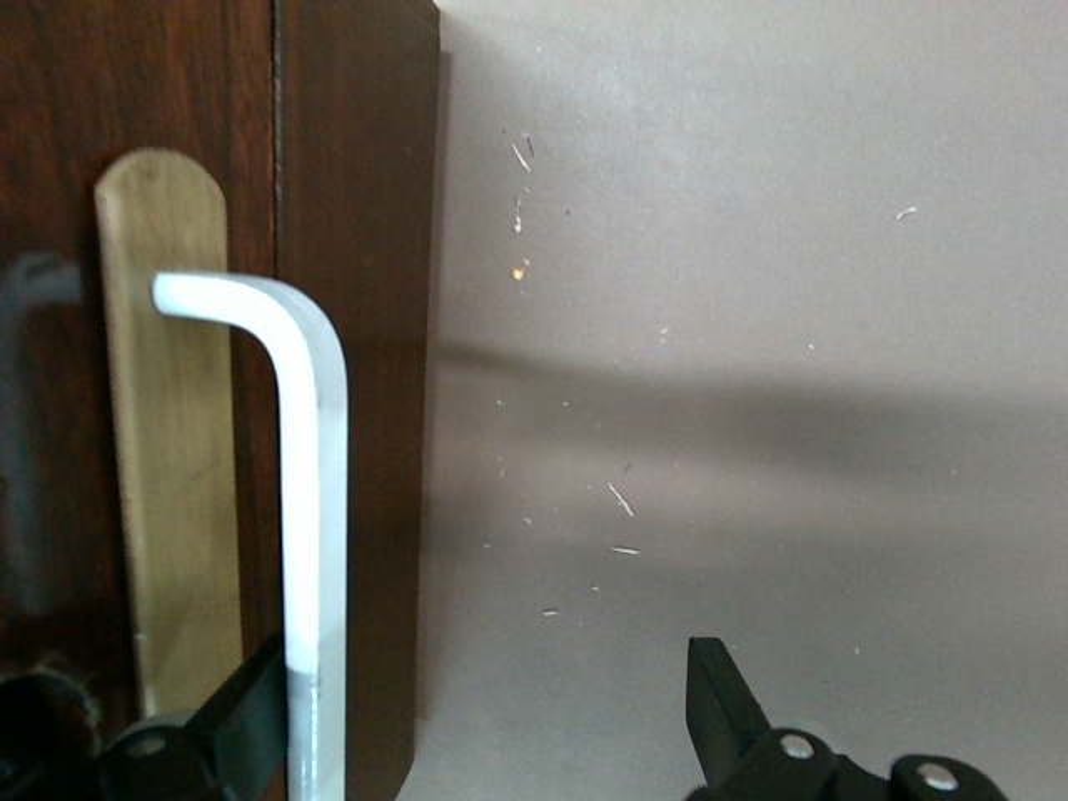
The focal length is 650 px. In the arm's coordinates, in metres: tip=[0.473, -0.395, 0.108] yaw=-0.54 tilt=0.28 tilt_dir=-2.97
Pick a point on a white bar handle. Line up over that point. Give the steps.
White bar handle: pixel (312, 501)
Going straight down, the gripper lands at: (573, 481)
Offset right in the image ≈ -0.027 m
Offset up in the image ≈ 0.054 m, after correcting for the viewing angle (in raw pixels, the point is below the landing spot)
Image right, in the arm's axes = (cos(yaw), sin(yaw)) = (cos(-0.54), sin(-0.54)) = (0.858, -0.514)
Image up, in the arm's axes = (-sin(yaw), cos(yaw)) = (0.514, 0.858)
Move = offset right × image right + offset up × image up = -0.027 × (0.858, -0.514) + 0.054 × (0.514, 0.858) = (0.005, 0.060) m
Target = tip + move = (0.473, -0.395) + (0.005, 0.060) = (0.478, -0.335) m
Length of the move = √(0.005² + 0.060²) = 0.060 m
Lined up before moving (within 0.02 m)? 0.060 ≥ 0.02, so no
